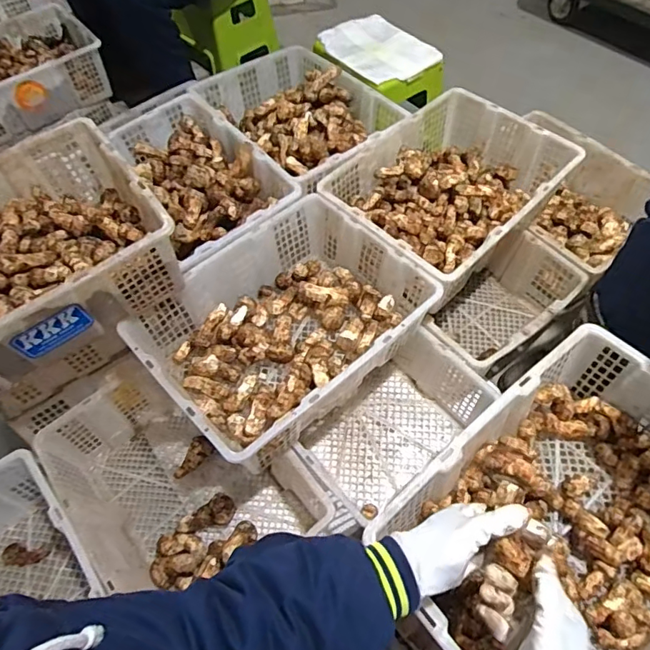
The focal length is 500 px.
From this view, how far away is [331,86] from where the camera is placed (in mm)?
1299

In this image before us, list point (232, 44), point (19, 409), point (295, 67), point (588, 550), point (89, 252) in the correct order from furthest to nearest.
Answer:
point (232, 44) → point (295, 67) → point (19, 409) → point (89, 252) → point (588, 550)

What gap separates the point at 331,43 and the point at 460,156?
0.582 m

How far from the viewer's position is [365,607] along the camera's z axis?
437 millimetres

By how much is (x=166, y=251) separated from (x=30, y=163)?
341mm

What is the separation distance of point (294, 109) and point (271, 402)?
2.486ft

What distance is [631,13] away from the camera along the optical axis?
180.5cm

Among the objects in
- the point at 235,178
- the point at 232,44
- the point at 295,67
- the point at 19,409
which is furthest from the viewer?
the point at 232,44

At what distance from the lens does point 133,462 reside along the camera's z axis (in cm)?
109.1

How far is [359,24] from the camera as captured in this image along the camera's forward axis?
57.25 inches

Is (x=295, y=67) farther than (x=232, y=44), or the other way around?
(x=232, y=44)

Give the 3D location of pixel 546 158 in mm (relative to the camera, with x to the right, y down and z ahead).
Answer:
(507, -379, 1142)

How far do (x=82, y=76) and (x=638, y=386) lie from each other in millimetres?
1688

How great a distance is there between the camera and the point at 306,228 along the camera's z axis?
1088 mm

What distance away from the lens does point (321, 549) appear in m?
0.466

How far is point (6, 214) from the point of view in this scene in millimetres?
869

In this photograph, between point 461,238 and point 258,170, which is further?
point 258,170

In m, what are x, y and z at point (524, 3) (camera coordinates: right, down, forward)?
(0.862, -1.386, 2.157)

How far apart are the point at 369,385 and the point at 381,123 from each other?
2.168ft

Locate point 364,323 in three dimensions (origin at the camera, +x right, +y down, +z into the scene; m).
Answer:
(0.080, -0.004, 1.006)

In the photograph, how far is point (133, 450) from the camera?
3.663ft

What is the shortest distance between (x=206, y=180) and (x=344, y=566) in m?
0.885

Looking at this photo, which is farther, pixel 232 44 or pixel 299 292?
pixel 232 44
